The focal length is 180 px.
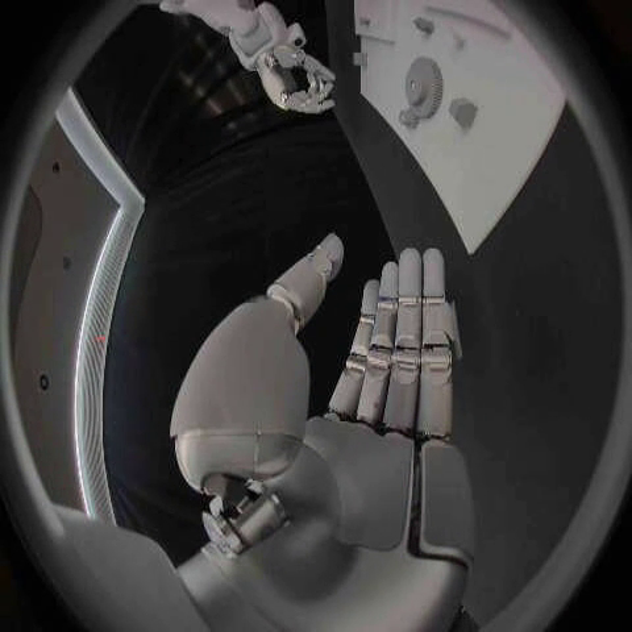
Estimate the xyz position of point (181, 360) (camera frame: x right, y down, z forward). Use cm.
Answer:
(-58.7, 15.1, 62.7)

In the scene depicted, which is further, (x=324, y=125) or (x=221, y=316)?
(x=324, y=125)

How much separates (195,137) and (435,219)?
6.480ft

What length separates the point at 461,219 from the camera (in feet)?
0.478

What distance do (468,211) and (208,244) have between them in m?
1.065

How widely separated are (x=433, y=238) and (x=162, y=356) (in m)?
1.001

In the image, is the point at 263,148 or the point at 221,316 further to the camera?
the point at 263,148

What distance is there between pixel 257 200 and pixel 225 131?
1.008 metres

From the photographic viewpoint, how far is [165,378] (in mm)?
601

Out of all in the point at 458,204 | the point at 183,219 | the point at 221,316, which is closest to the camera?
the point at 458,204

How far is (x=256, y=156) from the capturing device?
3.653 feet

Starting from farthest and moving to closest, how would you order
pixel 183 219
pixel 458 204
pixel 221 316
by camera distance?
1. pixel 183 219
2. pixel 221 316
3. pixel 458 204

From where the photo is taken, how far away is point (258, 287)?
2.334 ft

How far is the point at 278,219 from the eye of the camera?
31.34 inches

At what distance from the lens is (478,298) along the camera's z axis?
0.143m

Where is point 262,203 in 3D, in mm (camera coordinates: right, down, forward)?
(-316, -508, 912)

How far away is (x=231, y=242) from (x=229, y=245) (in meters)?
0.014

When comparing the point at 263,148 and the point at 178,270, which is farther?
the point at 263,148

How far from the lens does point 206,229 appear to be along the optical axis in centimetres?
89.7

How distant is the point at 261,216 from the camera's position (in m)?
0.874

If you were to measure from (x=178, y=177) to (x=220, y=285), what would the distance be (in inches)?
51.48

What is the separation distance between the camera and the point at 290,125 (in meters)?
1.234

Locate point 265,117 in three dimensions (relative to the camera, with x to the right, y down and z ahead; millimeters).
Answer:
(-482, -1432, 1202)
